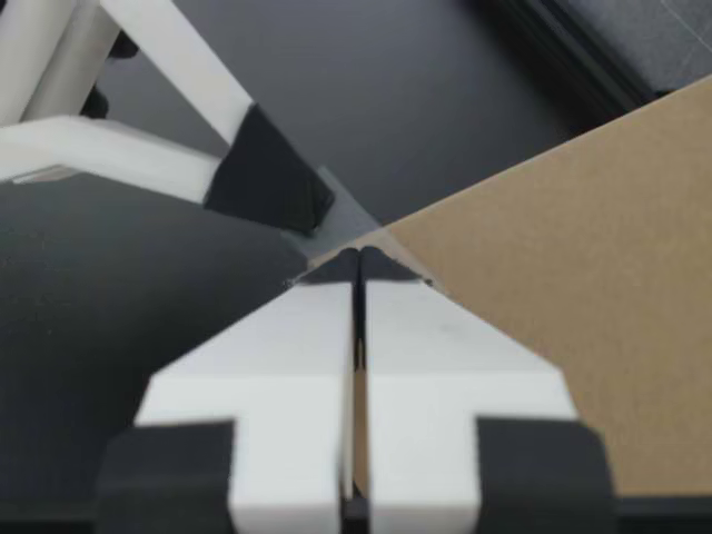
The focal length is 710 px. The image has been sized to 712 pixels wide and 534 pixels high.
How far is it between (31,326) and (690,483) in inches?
9.96

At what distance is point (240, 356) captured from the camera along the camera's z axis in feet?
0.245

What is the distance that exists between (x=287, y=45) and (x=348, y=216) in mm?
241

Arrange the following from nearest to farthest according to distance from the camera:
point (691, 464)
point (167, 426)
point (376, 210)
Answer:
1. point (167, 426)
2. point (691, 464)
3. point (376, 210)

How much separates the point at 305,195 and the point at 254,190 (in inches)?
0.46

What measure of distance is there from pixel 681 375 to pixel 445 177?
0.662 feet

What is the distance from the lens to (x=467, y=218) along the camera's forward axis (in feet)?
0.557

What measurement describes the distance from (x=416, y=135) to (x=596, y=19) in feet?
0.413

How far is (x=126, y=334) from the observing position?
0.968 ft

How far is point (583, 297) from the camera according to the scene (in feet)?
0.535

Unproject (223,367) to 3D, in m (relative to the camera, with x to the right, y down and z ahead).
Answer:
(-0.013, 0.009, 0.071)

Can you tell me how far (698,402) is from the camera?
154 millimetres

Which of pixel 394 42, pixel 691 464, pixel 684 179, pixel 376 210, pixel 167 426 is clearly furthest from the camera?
pixel 394 42

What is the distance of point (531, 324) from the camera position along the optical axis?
6.30 inches

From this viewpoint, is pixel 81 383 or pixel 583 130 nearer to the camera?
pixel 81 383

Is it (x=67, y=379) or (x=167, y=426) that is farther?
(x=67, y=379)

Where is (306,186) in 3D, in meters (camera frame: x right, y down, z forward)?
(-0.011, -0.021, 0.162)

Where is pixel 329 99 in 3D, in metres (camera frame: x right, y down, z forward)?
(-0.012, -0.091, 0.362)

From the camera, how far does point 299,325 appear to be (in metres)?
0.085

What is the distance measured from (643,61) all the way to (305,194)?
28.7 centimetres

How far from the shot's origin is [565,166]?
177 millimetres

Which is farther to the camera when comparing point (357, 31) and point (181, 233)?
point (357, 31)

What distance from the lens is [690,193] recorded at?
0.175 meters
